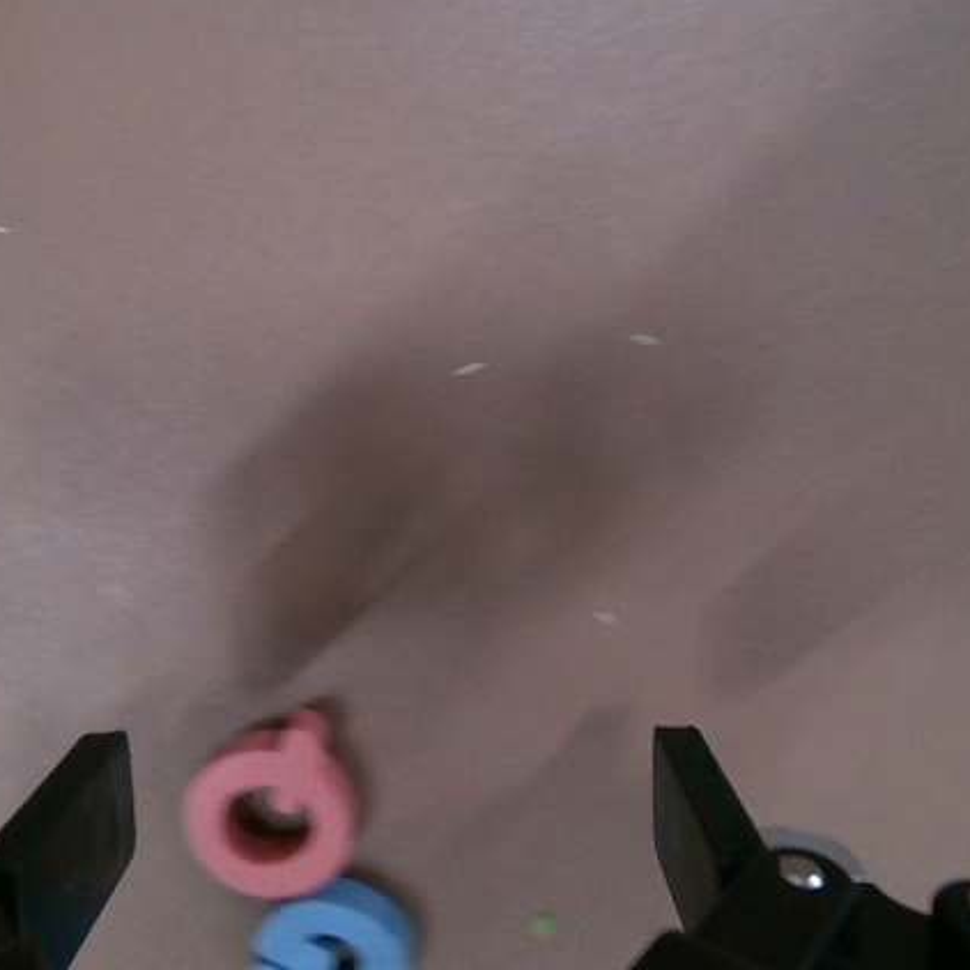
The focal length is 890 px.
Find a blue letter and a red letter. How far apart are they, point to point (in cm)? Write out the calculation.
Blue letter: pixel (339, 936), depth ≈ 18.6 cm
Red letter: pixel (267, 814), depth ≈ 18.2 cm
Gap across the image ≈ 3.1 cm
Depth gap = 18.6 - 18.2 = 0.4 cm
Total distance = √(gap across the image² + depth gap²) = √(3.1² + 0.4²) = 3.1 cm
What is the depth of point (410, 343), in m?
0.16
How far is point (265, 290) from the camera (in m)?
0.16
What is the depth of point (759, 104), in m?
0.15
